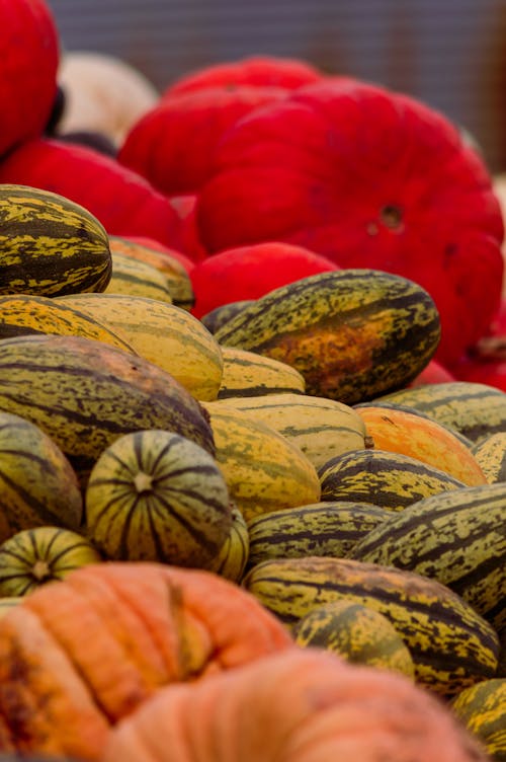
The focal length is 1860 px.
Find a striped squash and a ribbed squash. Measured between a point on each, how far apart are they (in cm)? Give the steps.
Striped squash: pixel (396, 598), depth ≈ 122.2 cm
Ribbed squash: pixel (161, 336), depth ≈ 146.6 cm
Offset in the image plane ≈ 24.3 cm
Depth offset = 146.6 − 122.2 = 24.4 cm
Distance = √(offset in the image plane² + depth offset²) = √(24.3² + 24.4²) = 34.4 cm
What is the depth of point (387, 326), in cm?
166.9
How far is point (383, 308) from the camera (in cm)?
167.1
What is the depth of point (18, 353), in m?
1.27
